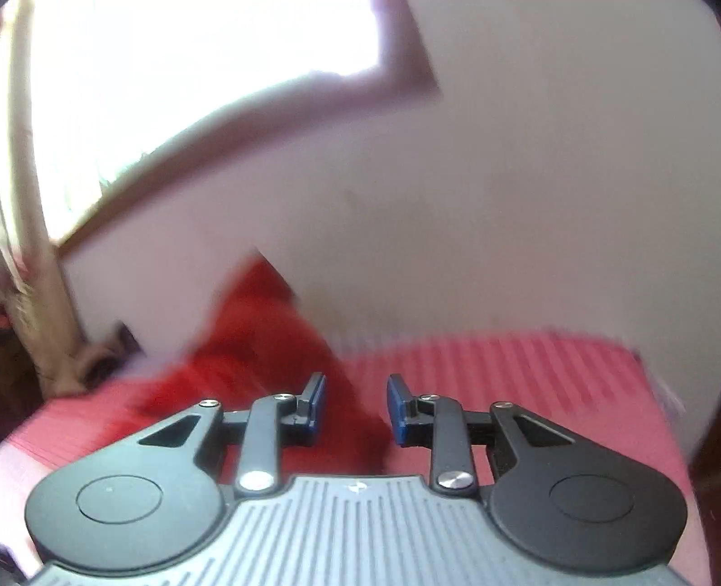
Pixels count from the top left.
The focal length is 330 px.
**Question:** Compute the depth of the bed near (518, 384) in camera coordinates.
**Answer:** ~34.1 centimetres

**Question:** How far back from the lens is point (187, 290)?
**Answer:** ~59.0 centimetres

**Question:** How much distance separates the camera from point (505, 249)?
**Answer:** ~38.4 centimetres

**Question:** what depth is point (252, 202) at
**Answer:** ~47.1 centimetres

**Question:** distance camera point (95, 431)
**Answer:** ~43.4 centimetres

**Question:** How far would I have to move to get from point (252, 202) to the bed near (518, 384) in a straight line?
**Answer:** ~42.7 centimetres

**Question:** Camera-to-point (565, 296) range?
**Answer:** ~37.8 centimetres

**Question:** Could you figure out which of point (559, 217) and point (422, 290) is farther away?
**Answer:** point (422, 290)

